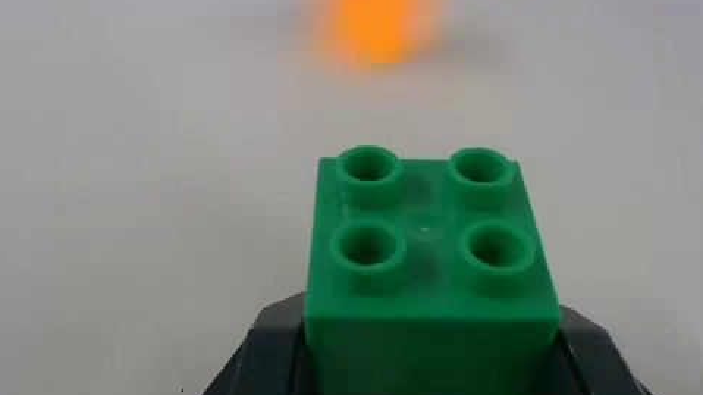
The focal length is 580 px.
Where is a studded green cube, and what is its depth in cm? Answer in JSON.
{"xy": [432, 300], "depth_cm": 7.4}
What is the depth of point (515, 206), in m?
0.09
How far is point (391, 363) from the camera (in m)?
0.08
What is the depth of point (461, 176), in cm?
8.5
